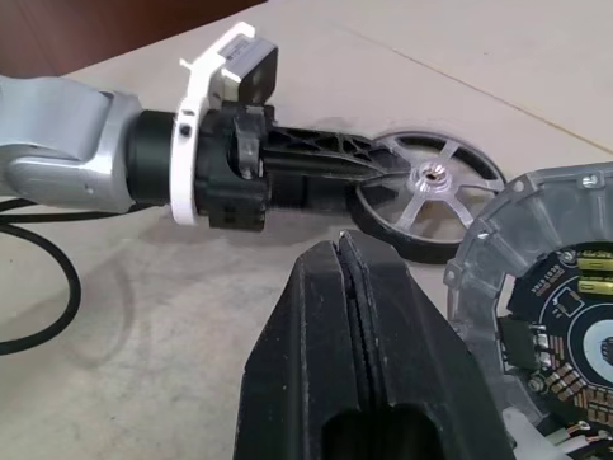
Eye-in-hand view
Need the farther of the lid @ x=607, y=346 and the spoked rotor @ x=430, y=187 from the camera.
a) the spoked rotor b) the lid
a
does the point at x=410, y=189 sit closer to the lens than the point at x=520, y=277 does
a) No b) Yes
a
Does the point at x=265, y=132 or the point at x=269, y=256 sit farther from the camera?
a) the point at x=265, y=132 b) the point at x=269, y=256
b
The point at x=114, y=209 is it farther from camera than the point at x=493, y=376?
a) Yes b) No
a
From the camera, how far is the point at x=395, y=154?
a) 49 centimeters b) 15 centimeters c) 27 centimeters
c
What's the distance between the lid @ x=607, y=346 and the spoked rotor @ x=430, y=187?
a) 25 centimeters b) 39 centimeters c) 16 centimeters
c
